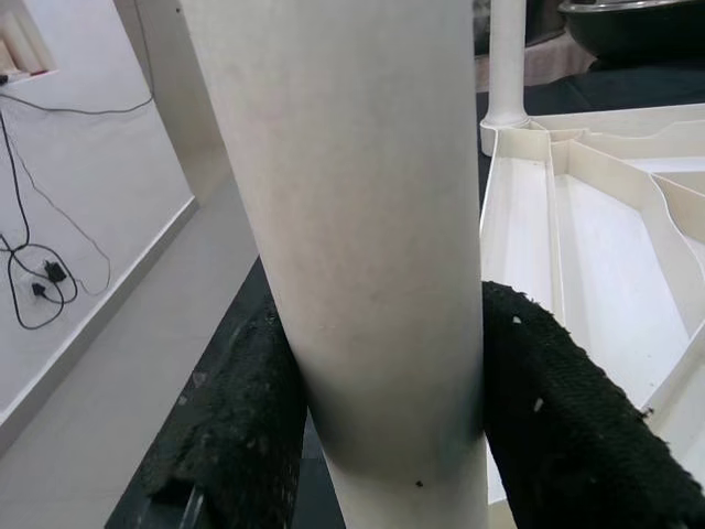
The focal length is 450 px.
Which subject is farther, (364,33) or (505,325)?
(505,325)

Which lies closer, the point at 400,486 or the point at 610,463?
the point at 610,463

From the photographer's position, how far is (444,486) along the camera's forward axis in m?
0.084

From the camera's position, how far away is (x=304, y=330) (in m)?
0.068

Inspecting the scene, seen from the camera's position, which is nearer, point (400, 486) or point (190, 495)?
point (190, 495)

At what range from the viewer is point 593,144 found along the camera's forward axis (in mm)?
410

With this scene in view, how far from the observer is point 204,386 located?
65 mm

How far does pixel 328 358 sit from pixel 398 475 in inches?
1.15

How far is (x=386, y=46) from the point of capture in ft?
0.170

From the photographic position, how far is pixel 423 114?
0.183 feet

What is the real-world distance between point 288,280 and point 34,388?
131.5 centimetres

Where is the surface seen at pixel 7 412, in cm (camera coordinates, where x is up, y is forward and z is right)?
(-35.0, 105.0, -82.4)

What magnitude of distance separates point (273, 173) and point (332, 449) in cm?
5.5

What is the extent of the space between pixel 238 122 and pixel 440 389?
0.162 feet

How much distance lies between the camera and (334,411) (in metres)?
0.077

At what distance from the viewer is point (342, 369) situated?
6.9 centimetres

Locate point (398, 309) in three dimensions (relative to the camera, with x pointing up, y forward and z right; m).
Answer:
(-0.006, 0.062, 0.006)

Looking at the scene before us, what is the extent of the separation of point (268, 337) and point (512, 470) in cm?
4.6

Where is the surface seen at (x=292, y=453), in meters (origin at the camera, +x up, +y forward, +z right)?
(-0.031, 0.074, -0.011)

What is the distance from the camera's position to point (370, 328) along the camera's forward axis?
0.063 metres

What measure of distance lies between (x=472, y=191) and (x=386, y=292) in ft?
0.064
